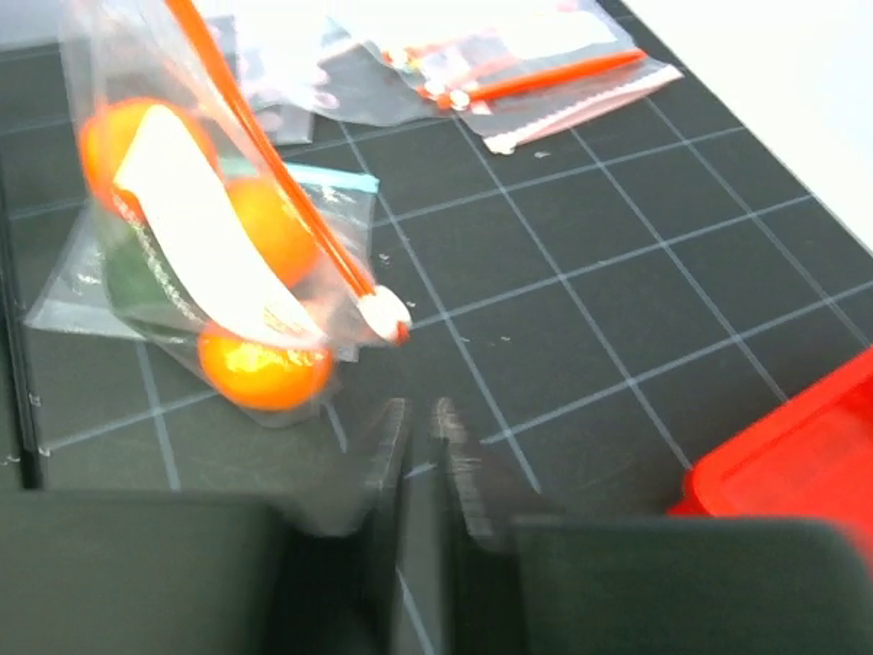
(1) How far must the arm move sideways so the gripper is aligned with the orange fruit at (257, 376), in millimeters? Reply in plain English.
Solution: Taken left-right from the claw, the orange fruit at (257, 376) is located 98 mm to the left.
(2) Would moving the gripper 60 mm in its pointing direction leave it still before the bag at (231, 269)? Yes or no?
Solution: Yes
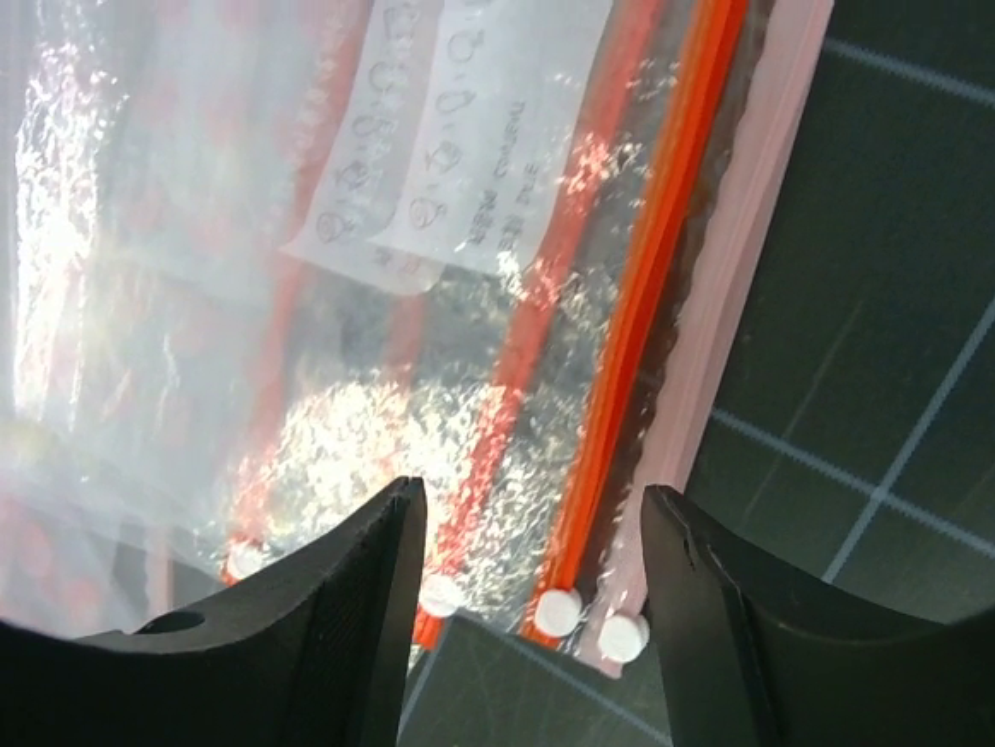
(3) How far must the arm move sideways so the gripper is aligned with the white label at (447, 163), in millimeters? Reply in plain English.
Solution: Taken left-right from the claw, the white label at (447, 163) is located 29 mm to the left.
(4) Would moving the gripper 210 mm in its pointing direction leave it still before the white label at (447, 163)? Yes or no?
Solution: No
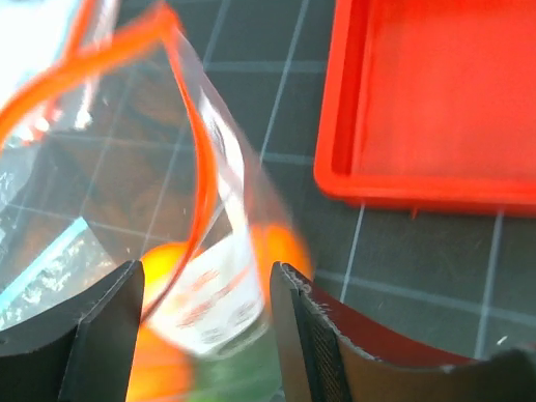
(5) How far must the arm move sideways so the gripper is aligned with the red tray at (431, 120), in millimeters? Reply in plain English.
Solution: Taken left-right from the claw, the red tray at (431, 120) is located 197 mm to the right.
(6) Would moving the gripper 450 mm in its pointing direction leave it still before the red tray at (431, 120)? Yes or no?
Solution: No
